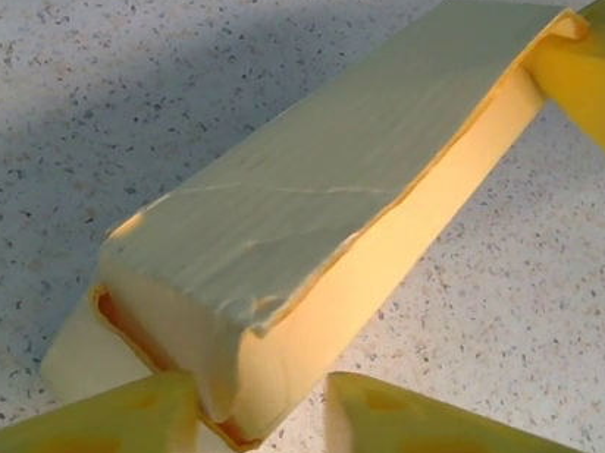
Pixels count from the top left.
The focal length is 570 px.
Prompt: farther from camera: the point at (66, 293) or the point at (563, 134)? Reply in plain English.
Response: The point at (563, 134) lies farther out.

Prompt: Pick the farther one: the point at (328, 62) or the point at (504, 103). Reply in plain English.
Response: Probably the point at (328, 62).

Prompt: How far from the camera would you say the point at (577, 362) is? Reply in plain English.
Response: The camera is 30.1 cm from the point at (577, 362).

